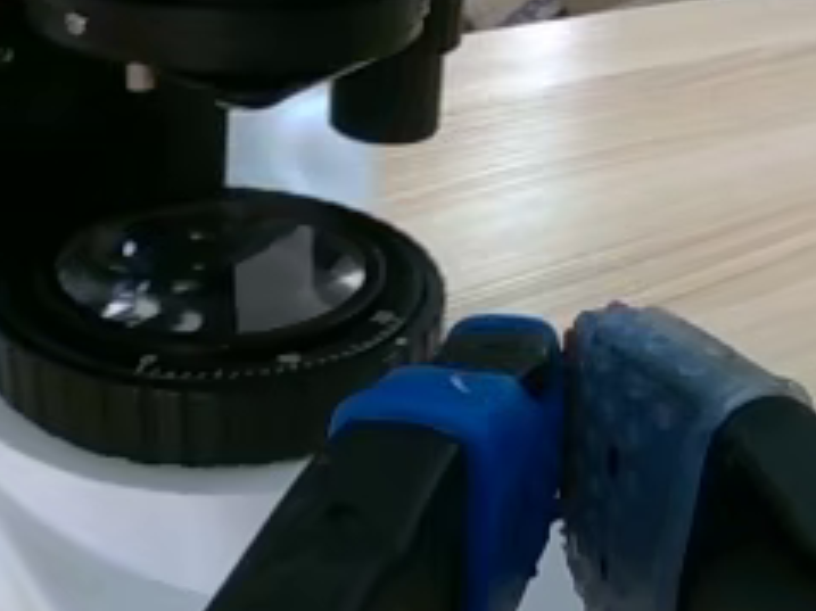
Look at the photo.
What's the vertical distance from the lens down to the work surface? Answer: 0.169 m
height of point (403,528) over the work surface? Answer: 0.115 m
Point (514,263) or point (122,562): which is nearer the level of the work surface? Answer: point (514,263)
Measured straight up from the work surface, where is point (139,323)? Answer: 0.088 m
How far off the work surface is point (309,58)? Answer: 0.124 m
